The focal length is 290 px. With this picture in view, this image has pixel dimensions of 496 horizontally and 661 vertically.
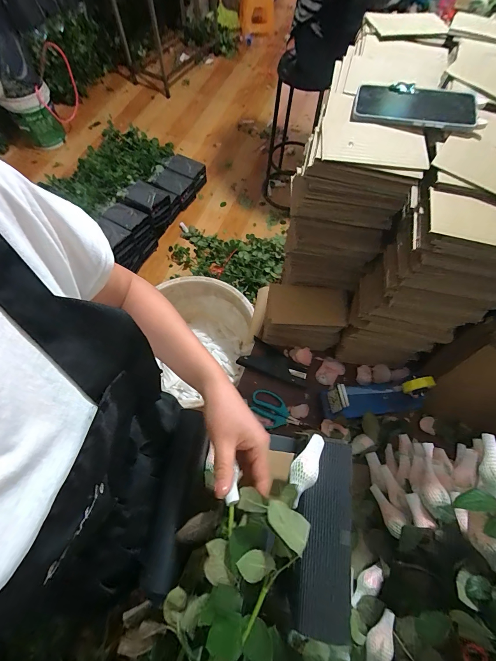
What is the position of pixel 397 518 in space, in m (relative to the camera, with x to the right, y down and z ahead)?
(0.238, 0.299, 0.468)

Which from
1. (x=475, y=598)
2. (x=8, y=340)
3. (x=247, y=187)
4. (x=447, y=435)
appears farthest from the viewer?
(x=247, y=187)

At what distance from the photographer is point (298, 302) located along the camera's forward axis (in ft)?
1.938

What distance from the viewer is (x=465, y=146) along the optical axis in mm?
403

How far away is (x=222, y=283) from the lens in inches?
52.56

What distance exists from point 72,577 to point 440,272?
565mm

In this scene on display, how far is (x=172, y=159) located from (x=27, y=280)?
221.3cm

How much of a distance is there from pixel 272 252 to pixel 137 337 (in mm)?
1667

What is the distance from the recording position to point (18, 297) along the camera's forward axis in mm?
206

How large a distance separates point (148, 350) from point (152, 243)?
178.2cm

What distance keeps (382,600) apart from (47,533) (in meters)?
0.492

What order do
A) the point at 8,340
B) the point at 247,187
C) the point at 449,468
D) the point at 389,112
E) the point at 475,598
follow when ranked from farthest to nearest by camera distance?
the point at 247,187 > the point at 449,468 > the point at 389,112 > the point at 475,598 > the point at 8,340

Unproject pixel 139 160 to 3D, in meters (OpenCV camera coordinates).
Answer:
(-0.757, -1.187, 2.056)

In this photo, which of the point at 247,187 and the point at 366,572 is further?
the point at 247,187

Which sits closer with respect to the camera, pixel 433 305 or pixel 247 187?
pixel 433 305

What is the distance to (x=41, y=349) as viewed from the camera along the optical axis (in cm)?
21.7

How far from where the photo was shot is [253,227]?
201.1cm

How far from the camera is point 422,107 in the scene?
0.430 m

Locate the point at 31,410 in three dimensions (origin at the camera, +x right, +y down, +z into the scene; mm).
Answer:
(-153, 57, 208)

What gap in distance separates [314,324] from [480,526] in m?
0.367

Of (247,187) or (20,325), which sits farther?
(247,187)

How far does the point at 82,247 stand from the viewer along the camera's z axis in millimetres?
297

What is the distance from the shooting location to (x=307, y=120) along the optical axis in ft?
7.473
